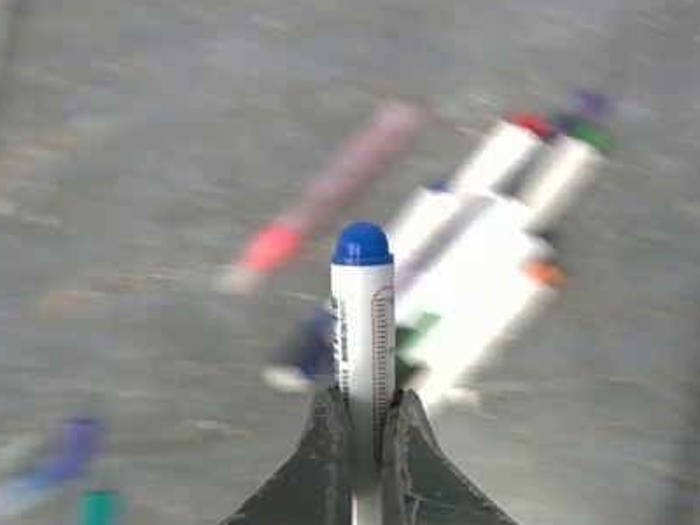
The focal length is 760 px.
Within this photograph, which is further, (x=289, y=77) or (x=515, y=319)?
(x=289, y=77)

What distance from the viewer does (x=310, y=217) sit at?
357 mm

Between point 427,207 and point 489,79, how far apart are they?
6.5cm

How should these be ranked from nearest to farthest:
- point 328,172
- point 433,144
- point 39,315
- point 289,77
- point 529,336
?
point 529,336, point 433,144, point 328,172, point 289,77, point 39,315

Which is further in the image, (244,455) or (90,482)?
(90,482)

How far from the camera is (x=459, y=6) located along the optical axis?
354 mm

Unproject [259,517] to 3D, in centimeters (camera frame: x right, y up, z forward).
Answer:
(-1.0, -2.9, 8.4)

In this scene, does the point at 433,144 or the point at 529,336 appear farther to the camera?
the point at 433,144

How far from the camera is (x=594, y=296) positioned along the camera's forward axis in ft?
0.938

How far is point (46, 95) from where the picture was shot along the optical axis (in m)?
0.493

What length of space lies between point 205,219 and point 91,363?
0.101 metres

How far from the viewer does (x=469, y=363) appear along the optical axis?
29.6 cm

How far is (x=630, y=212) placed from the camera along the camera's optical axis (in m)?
0.288

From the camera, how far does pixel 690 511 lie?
248 mm

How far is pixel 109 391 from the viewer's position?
0.399 metres

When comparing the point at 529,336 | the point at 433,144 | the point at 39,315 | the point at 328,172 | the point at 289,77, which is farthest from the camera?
the point at 39,315

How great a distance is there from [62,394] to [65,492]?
0.175 feet

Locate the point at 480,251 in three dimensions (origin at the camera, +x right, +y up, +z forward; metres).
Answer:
(0.052, 0.004, 0.297)

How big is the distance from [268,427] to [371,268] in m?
0.230

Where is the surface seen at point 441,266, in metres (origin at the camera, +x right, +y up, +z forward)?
(0.037, -0.002, 0.302)

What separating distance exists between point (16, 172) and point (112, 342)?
0.152 meters

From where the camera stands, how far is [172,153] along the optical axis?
1.387 feet

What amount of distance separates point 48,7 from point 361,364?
1.549 ft
